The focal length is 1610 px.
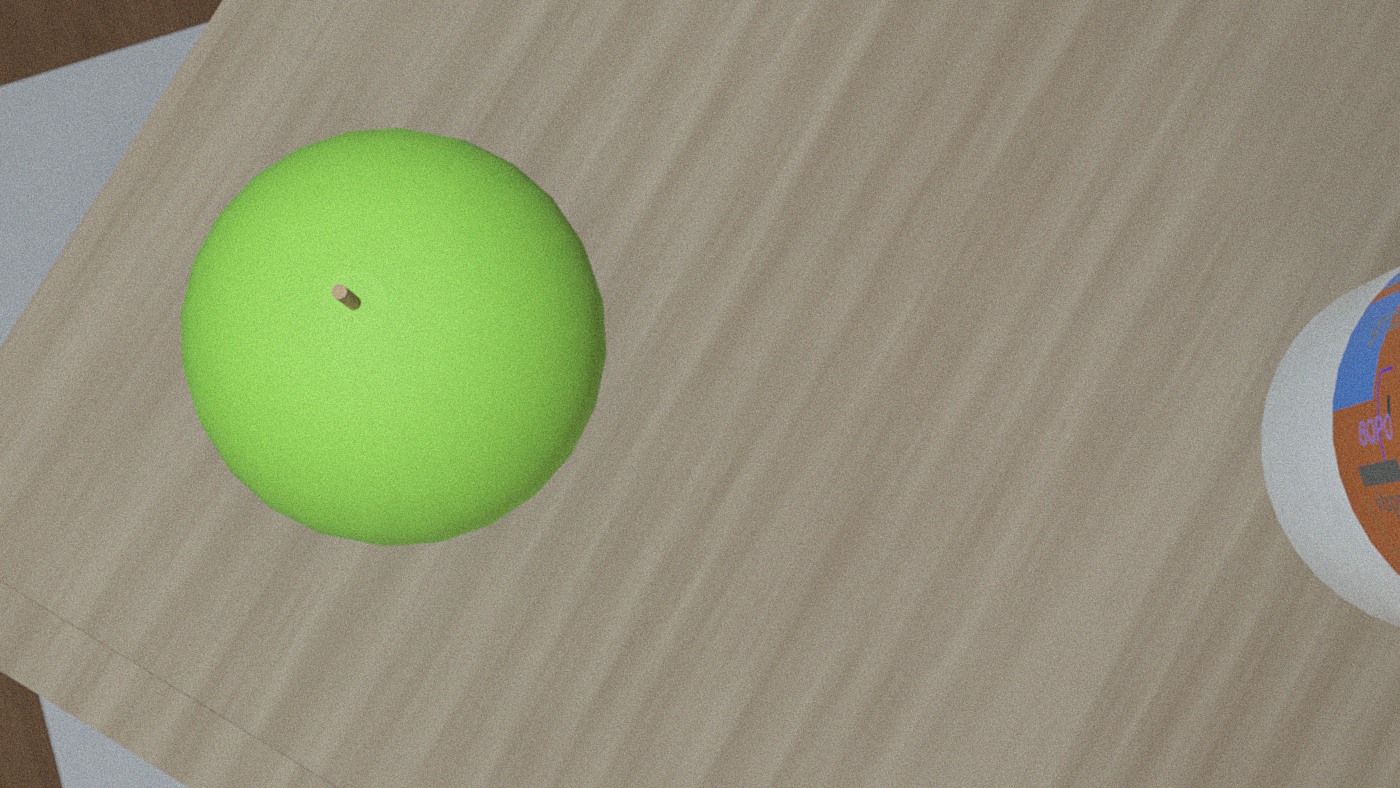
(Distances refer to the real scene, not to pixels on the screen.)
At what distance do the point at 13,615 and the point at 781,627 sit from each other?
159mm

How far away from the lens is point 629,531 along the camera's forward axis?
1.094ft

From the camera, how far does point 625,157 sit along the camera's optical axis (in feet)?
1.127

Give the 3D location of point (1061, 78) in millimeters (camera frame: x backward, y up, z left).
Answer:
(-344, 67, -77)

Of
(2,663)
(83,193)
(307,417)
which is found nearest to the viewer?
(307,417)

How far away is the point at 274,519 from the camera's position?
0.335 metres

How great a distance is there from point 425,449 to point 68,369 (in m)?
0.112

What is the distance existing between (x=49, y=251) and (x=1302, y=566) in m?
0.679

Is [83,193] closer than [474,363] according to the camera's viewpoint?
No

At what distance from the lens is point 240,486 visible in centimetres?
33.6

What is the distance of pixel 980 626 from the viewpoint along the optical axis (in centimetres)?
32.9

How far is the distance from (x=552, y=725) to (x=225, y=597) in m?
0.073

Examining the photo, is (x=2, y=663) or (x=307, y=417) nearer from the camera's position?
(x=307, y=417)

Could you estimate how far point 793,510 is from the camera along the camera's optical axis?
1.093 feet

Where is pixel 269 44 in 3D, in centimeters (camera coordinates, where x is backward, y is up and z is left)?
(-34.8, 7.6, 9.3)

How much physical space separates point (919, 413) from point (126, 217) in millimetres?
174

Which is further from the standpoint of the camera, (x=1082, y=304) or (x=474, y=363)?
(x=1082, y=304)

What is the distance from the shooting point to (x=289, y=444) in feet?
0.893

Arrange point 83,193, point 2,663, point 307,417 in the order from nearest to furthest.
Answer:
point 307,417
point 2,663
point 83,193

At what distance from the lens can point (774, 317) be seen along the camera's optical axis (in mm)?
338

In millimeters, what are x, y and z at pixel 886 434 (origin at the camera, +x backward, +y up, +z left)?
(-335, -8, -39)

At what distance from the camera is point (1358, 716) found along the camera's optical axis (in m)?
0.326

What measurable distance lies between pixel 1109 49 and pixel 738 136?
8.2 cm
